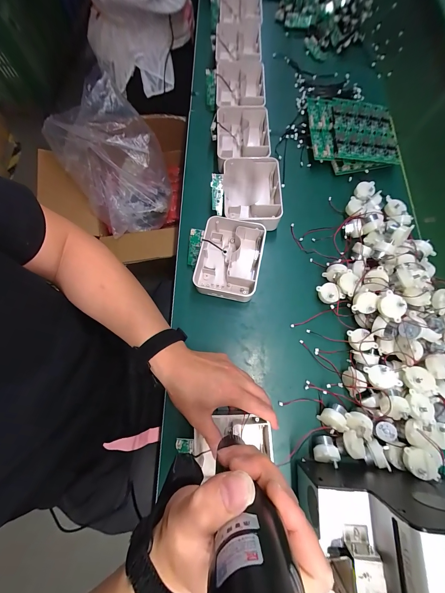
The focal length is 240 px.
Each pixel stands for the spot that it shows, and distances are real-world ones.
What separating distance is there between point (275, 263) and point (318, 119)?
0.317m

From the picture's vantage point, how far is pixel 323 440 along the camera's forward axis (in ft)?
1.062

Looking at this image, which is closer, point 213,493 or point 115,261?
point 213,493

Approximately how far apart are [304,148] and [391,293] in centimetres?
34.7

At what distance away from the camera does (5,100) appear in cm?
122.3

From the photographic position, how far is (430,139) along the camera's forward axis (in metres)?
1.030

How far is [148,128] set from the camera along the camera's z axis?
754 mm

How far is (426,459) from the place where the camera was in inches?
11.43

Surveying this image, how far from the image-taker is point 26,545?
1.948 ft

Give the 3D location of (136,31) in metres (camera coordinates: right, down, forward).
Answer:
(-0.234, -0.718, 0.647)

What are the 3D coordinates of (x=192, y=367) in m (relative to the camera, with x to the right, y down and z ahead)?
(-0.037, 0.088, 0.298)

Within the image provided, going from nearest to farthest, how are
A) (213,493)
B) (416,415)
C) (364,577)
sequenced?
(213,493) → (364,577) → (416,415)

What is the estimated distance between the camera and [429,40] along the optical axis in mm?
609

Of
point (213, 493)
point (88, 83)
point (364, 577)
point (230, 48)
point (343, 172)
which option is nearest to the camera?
point (213, 493)

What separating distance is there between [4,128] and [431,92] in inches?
77.24

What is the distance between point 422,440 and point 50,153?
1.210 m

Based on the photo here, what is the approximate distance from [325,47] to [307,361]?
729 mm

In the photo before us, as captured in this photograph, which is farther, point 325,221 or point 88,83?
point 88,83

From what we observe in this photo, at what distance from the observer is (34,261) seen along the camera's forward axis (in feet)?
0.917

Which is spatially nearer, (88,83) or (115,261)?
(115,261)

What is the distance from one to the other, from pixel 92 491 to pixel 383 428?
0.478m

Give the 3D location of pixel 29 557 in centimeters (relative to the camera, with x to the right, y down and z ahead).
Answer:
(-46.4, 63.0, 58.0)

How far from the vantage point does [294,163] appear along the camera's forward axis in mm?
480
